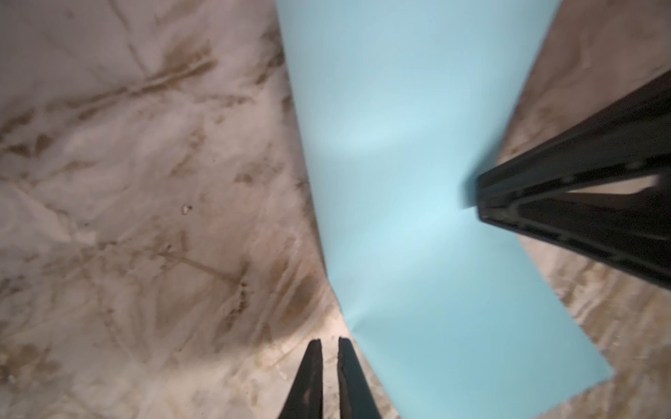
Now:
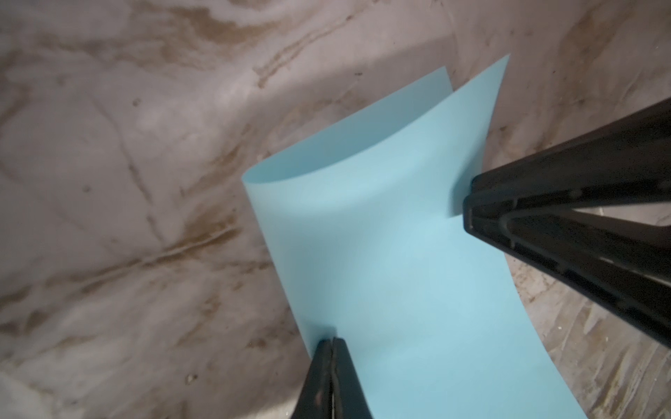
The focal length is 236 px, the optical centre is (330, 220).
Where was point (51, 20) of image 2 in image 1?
out of view
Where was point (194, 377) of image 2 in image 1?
[189, 208]
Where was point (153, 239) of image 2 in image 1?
[136, 68]
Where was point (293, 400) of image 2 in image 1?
[282, 237]
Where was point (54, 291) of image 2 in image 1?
[55, 116]
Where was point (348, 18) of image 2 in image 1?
out of view
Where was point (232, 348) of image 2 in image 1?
[221, 182]
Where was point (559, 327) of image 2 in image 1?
hidden
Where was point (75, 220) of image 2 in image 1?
[63, 46]
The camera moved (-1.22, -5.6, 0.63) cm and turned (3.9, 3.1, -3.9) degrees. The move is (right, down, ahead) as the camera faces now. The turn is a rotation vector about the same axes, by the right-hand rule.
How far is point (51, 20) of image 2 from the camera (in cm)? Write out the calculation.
Same point in image 1: out of view, so can't triangulate
Depth ≈ 6.6 cm
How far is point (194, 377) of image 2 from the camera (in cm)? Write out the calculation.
Same point in image 1: (189, 208)
Lens distortion: small, but non-square pixels can throw off triangulation
Depth ≈ 8.6 cm
